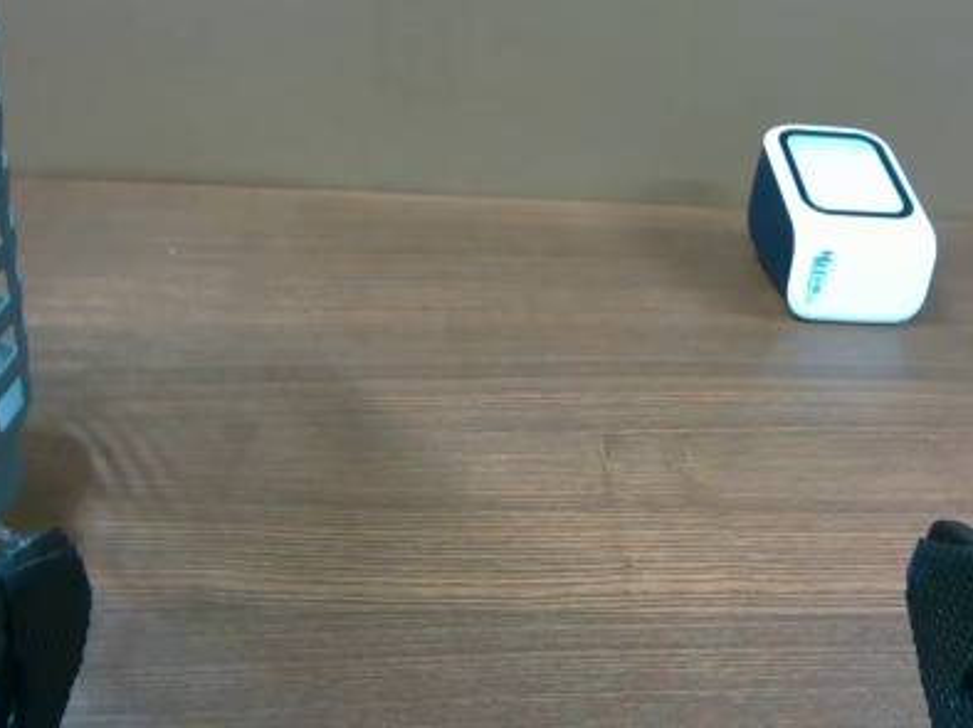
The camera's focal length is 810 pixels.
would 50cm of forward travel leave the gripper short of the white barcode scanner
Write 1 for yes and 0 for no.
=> 0
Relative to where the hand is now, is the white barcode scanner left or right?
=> Right.
